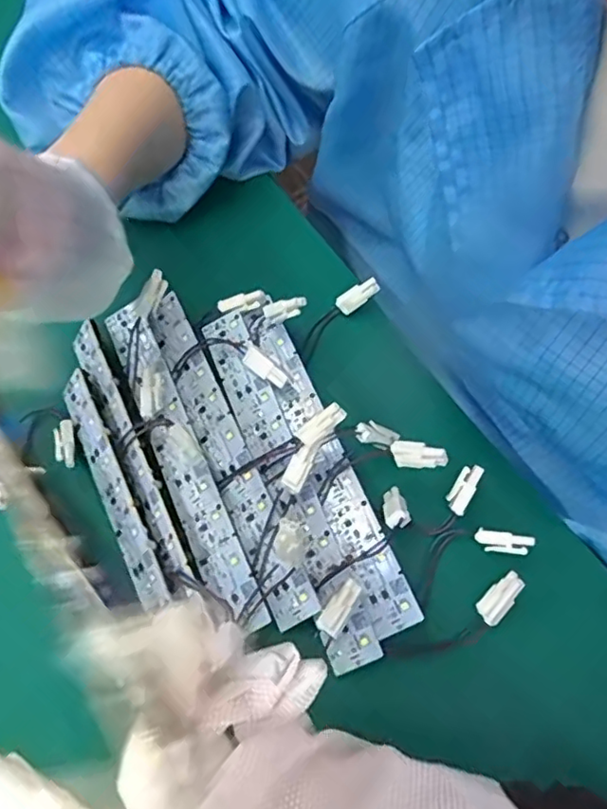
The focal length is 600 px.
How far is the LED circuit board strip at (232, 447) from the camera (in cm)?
30.8
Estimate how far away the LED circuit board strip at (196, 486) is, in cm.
31.1
